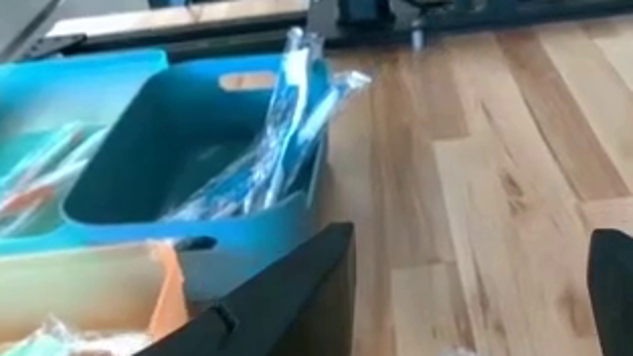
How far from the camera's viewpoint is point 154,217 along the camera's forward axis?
50.6 centimetres

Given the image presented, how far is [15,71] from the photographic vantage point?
634 mm

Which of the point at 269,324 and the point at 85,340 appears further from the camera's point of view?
the point at 85,340

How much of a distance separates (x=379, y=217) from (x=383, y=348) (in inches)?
4.67

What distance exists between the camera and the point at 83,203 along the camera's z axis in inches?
16.79

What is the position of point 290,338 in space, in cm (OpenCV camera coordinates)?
(-0.2, 1.7, 7.1)

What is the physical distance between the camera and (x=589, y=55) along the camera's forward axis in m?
0.617

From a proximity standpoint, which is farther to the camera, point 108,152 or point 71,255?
point 108,152

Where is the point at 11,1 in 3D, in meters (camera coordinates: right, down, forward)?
(-1.664, -0.983, 3.855)

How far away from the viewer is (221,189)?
1.544 feet

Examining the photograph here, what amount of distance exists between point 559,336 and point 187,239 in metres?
0.216

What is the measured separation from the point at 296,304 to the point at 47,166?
0.553 metres

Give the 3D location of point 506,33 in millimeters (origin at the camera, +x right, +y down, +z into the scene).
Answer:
(206, -157, 684)

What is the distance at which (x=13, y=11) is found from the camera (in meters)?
3.713

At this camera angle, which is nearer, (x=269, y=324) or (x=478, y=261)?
(x=269, y=324)

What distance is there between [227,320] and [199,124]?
0.502m

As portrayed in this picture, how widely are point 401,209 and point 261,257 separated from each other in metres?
0.128

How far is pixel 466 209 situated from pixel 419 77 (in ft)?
0.696

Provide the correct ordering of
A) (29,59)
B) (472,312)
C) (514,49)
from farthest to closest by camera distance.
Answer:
(29,59), (514,49), (472,312)

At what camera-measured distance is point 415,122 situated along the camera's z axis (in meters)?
0.572

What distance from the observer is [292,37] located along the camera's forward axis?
1.689 ft

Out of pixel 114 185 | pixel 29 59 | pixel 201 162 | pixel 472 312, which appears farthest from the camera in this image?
pixel 29 59

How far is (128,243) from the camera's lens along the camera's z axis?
387 mm
